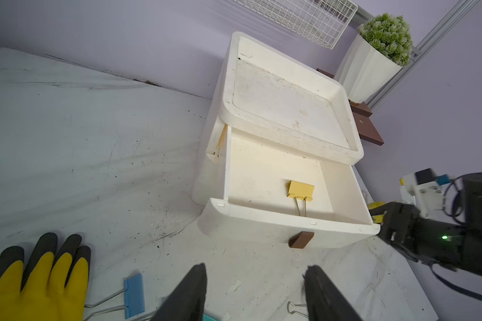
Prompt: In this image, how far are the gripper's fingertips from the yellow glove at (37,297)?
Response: 13.4 inches

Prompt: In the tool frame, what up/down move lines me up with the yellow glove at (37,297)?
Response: down 6.4 inches

